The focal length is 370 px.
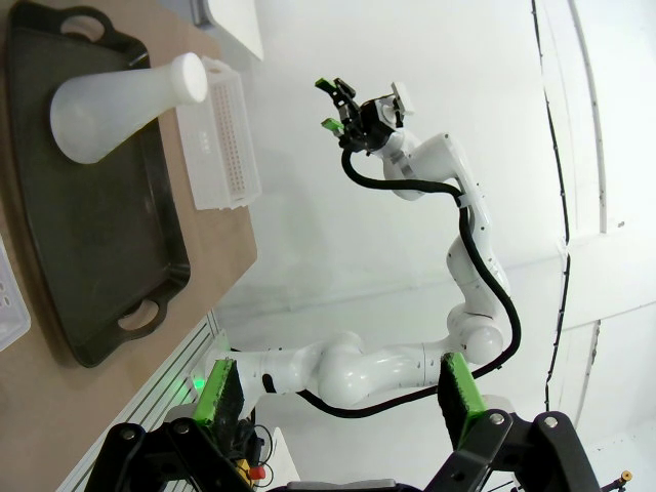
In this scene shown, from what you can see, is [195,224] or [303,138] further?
[303,138]

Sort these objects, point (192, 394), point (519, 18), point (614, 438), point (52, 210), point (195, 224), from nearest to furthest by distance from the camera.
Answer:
point (52, 210), point (195, 224), point (192, 394), point (519, 18), point (614, 438)

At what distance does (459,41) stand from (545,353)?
1453 mm

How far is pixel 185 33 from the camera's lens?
683mm

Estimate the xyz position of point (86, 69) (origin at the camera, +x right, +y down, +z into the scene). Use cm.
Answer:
(-31.2, -23.6, 36.7)

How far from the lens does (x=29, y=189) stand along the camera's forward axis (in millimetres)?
278

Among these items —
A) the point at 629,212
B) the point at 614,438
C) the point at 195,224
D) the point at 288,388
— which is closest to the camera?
the point at 195,224

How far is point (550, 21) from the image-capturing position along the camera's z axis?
1.097 m

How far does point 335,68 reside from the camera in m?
1.274

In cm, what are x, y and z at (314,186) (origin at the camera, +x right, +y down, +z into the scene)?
(-5.3, -25.6, 144.2)

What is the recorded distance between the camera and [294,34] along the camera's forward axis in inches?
48.78

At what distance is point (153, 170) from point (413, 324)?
1.347 metres

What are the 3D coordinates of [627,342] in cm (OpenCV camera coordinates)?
(163.1, 49.8, 150.1)

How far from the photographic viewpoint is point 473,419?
92mm

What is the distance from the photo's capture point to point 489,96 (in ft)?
4.068

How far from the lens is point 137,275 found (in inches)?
18.04

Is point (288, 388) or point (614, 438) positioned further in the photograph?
point (614, 438)

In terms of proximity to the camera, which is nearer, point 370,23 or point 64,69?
point 64,69

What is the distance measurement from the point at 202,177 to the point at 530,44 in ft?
4.341

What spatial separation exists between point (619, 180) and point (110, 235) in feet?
5.953

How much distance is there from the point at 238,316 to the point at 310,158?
0.806m

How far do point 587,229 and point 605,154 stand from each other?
1.123 ft

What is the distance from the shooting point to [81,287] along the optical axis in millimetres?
343
